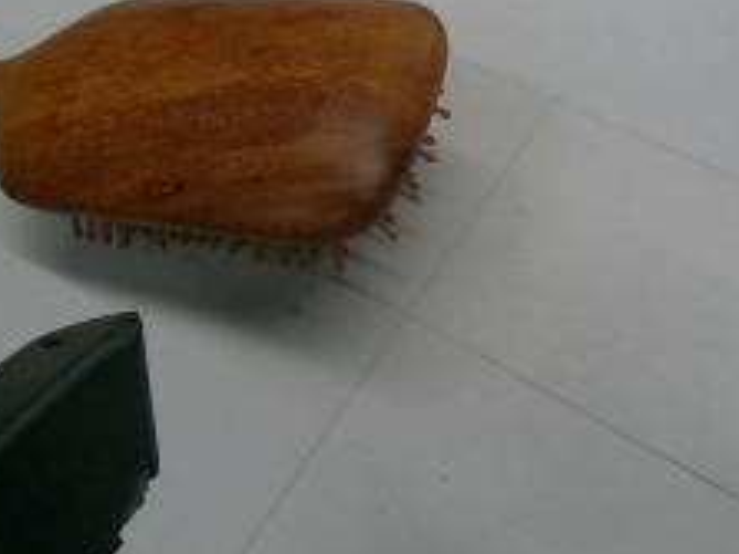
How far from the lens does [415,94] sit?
18.4cm

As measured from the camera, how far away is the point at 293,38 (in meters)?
0.20

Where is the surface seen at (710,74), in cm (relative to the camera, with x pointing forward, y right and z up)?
(23.9, 11.7, 7.0)

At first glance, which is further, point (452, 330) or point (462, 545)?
point (452, 330)

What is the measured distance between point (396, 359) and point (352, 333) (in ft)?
0.05

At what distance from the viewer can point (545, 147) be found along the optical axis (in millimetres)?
234

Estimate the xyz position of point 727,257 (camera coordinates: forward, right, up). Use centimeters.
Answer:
(20.8, 10.8, 0.6)

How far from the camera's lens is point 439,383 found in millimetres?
204

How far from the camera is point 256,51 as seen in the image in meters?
0.20

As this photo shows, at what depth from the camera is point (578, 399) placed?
0.20 metres

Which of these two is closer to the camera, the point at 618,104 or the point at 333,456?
the point at 333,456

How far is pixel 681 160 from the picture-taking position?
0.23 metres

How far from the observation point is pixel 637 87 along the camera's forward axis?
0.24 metres

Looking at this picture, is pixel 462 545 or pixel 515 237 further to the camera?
pixel 515 237

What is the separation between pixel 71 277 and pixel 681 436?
0.622ft

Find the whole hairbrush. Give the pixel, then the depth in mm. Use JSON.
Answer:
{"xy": [170, 111], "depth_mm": 199}

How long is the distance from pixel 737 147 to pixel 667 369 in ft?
0.27

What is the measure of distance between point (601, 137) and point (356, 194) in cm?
10.2
